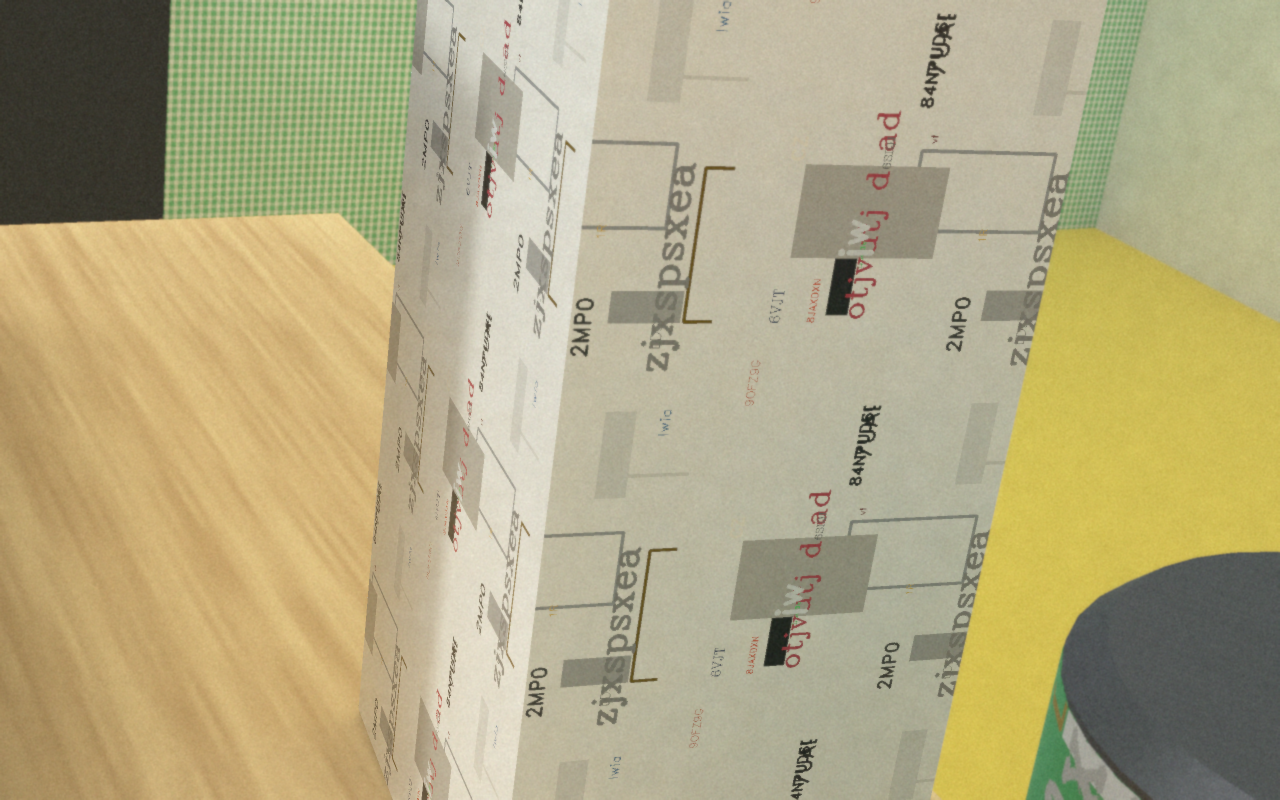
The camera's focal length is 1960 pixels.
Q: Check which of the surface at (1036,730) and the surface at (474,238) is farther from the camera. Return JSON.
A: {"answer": "surface at (1036,730)"}
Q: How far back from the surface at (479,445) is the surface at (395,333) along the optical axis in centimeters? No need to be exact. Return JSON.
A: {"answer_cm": 5}
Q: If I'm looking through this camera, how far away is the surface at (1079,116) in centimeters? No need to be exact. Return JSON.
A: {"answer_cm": 26}
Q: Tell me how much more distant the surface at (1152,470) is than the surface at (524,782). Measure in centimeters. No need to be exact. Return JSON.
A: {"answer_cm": 239}
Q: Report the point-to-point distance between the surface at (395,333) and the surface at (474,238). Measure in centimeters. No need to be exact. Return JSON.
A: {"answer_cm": 5}
